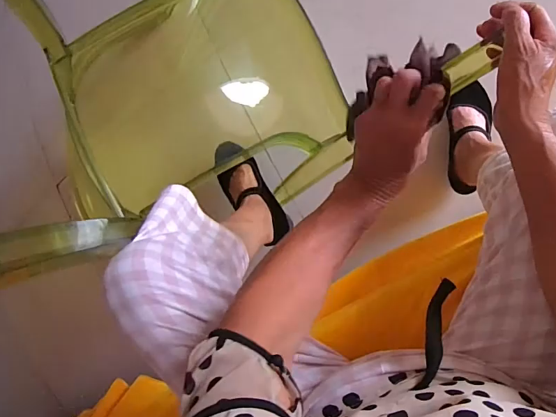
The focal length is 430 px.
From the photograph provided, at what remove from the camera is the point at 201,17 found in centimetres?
88.7

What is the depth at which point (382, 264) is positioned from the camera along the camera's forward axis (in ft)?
2.277

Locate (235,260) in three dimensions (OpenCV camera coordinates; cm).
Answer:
(-6.0, 6.9, 58.0)

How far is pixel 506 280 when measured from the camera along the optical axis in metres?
0.363

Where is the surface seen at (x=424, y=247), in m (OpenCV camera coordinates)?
(0.238, 0.065, 0.669)

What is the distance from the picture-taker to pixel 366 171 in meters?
0.431

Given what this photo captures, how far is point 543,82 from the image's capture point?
0.931 feet

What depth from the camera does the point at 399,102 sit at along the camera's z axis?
15.81 inches

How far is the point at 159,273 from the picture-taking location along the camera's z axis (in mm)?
440

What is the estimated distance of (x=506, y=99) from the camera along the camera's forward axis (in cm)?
29.7

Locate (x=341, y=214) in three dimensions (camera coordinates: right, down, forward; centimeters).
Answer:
(6.2, 0.5, 41.8)

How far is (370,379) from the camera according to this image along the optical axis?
1.249ft
